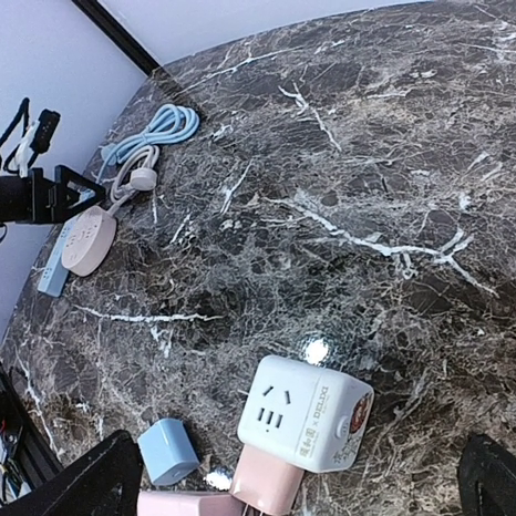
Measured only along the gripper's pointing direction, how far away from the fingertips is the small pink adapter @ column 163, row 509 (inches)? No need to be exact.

The small pink adapter @ column 163, row 509: 2 in.

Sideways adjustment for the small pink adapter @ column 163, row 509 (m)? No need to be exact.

Best guess: 0.09 m to the left.

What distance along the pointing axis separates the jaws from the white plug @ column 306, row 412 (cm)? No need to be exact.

I'd say 8 cm.

